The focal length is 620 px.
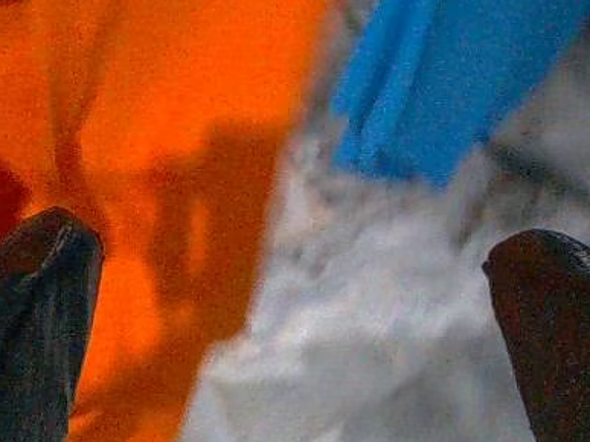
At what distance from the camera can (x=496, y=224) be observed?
1.092 metres

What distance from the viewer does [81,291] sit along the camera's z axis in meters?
0.087

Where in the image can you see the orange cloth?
(144, 105)

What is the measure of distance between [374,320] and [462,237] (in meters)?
0.247

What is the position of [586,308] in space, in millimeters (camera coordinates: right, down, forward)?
(36, 11, 80)

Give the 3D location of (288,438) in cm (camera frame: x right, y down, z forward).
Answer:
(-0.9, 28.4, 79.9)

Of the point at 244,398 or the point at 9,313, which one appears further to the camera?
the point at 244,398

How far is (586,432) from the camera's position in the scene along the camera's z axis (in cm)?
7.9

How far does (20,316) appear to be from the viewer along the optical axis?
0.220ft

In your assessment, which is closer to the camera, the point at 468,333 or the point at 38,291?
the point at 38,291

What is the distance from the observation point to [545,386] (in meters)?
0.091

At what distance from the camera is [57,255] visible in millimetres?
79

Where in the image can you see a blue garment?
[497,12]

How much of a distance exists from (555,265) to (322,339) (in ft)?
2.688

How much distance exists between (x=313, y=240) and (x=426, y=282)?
0.620ft

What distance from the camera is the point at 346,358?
87.6 centimetres

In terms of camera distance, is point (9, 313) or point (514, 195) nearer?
point (9, 313)

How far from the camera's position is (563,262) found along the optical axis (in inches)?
3.41

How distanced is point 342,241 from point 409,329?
180mm
